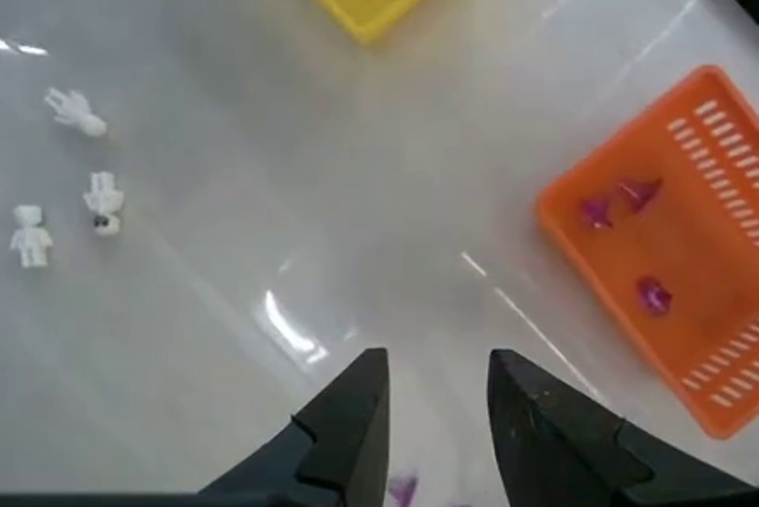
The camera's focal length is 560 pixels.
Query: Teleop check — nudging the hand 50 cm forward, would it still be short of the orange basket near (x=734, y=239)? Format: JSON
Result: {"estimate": false}
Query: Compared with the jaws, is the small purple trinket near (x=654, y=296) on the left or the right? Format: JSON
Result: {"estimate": "right"}
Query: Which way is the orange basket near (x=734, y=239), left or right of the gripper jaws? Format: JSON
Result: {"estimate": "right"}
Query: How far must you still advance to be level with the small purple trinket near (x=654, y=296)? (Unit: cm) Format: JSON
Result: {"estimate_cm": 20.5}
